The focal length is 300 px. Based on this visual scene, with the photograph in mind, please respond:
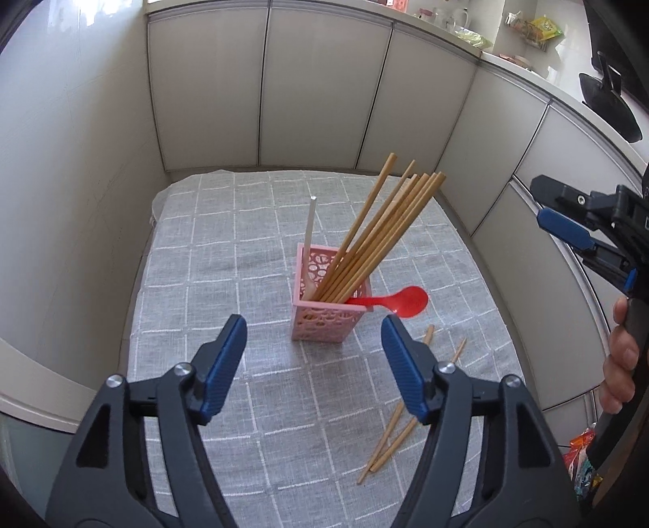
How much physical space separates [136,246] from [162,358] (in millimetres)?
547

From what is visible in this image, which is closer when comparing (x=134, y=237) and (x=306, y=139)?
(x=134, y=237)

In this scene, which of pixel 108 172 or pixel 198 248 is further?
pixel 108 172

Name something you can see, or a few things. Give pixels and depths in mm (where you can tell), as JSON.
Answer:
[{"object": "colourful packet", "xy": [584, 459]}, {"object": "pink perforated holder", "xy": [325, 321], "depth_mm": 251}, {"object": "red spoon", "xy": [406, 302], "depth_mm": 188}, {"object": "pale stick", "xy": [310, 227], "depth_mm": 237}]

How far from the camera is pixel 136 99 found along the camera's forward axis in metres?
0.502

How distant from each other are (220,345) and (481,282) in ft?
1.545

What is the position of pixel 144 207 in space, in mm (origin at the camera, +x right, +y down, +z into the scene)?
(-542, -153, 673)

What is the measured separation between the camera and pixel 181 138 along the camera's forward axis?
73.8 cm

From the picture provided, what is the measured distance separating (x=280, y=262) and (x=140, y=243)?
0.574 meters

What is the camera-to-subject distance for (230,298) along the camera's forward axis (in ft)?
1.027

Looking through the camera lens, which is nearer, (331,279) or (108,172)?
(331,279)

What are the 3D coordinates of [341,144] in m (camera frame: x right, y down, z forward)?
(0.112, -0.414, 0.877)

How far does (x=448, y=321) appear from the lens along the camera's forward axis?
0.330m

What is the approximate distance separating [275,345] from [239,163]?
0.778 metres

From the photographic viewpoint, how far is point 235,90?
0.650 m

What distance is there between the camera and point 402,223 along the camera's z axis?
0.694 ft

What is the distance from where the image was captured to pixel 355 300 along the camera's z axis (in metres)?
0.240

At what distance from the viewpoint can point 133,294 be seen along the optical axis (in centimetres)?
58.5
